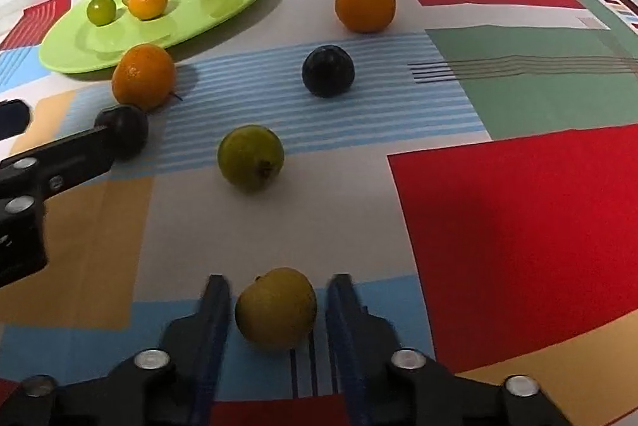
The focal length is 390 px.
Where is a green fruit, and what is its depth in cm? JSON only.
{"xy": [249, 155], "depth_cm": 15.7}
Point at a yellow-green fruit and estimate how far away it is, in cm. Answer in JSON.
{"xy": [274, 313], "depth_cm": 11.1}
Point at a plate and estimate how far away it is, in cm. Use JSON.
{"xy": [77, 47], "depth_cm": 28.9}
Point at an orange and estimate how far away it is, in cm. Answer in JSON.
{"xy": [365, 4], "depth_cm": 22.5}
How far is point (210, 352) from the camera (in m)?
0.08
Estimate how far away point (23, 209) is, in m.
0.08
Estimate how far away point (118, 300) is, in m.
0.15
